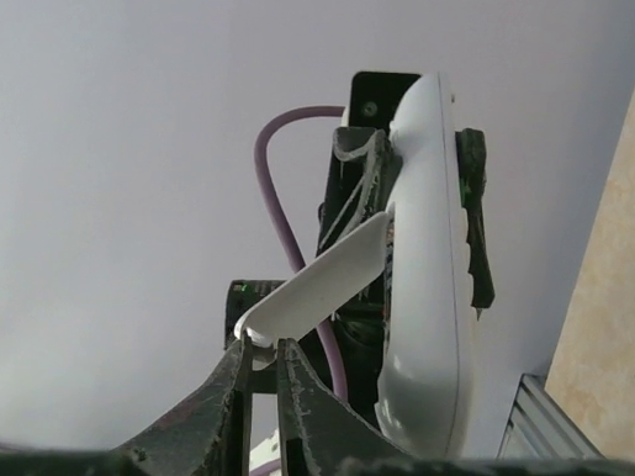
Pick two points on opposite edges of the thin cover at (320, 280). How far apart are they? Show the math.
Real span ≈ 2.0 cm
Endpoints: (309, 265), (340, 307)
Span in pixels = sqrt((340 - 309)^2 + (307 - 265)^2) = 52 px
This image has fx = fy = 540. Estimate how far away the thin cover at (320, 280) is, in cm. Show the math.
Depth = focal length * real span / span in pixels = 540 * 2.0 / 52 = 20.8 cm
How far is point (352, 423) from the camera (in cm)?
8.7
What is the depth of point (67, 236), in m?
0.706
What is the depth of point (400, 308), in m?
0.131
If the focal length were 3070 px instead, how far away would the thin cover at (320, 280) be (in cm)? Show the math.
Depth = focal length * real span / span in pixels = 3070 * 2.0 / 52 = 118.1 cm
